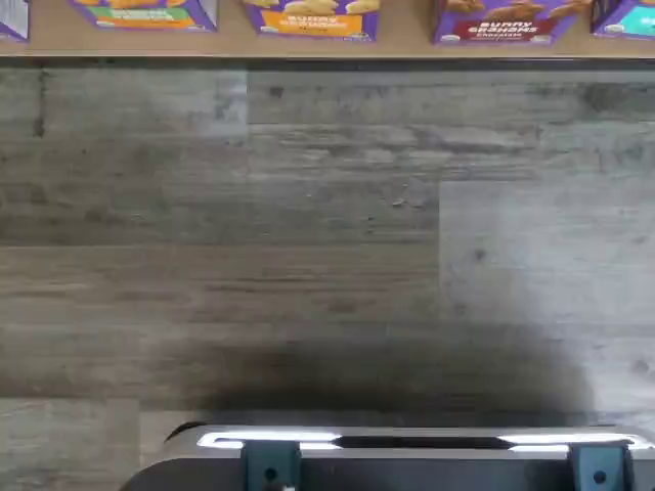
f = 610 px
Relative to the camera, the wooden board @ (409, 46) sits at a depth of 72.3 centimetres.
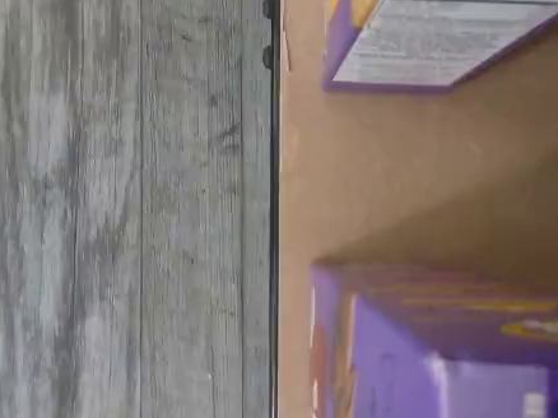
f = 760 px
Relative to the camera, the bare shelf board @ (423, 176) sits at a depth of 29.4 centimetres.
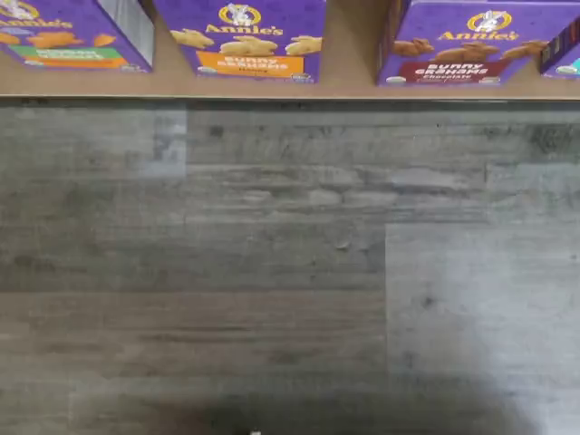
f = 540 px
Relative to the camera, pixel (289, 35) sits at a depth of 48.4 centimetres.
